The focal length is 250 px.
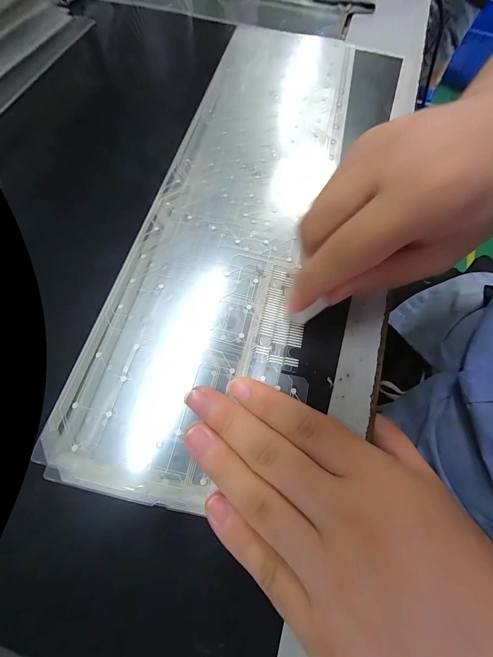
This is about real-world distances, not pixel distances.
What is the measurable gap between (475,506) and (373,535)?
9.84 inches

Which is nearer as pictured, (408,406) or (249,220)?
(249,220)

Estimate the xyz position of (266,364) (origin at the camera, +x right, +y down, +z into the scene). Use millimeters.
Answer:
(12, 21, 143)

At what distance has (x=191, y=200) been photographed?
0.180m

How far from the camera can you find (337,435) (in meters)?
0.117

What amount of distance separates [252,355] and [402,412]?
0.267m

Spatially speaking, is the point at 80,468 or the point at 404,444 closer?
the point at 80,468

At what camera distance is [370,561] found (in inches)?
3.57

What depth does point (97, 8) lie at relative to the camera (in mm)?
288

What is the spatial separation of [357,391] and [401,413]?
0.748 feet

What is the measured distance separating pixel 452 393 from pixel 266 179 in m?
0.275

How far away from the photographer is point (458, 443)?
24.2cm

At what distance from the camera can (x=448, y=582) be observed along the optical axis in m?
0.088

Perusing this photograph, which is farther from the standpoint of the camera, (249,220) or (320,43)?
(320,43)

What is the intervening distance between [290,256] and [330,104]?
171 mm

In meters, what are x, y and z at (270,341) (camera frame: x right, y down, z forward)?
(0.014, 0.008, 0.147)

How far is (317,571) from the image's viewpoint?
0.312 feet

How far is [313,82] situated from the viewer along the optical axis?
23.0 centimetres

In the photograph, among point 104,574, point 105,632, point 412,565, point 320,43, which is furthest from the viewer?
point 320,43

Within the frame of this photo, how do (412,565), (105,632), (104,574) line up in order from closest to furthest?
(412,565) < (105,632) < (104,574)

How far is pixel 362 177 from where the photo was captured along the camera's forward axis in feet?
0.331

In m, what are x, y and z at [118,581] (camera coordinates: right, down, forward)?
(-0.072, 0.143, 0.141)

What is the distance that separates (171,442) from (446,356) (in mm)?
298
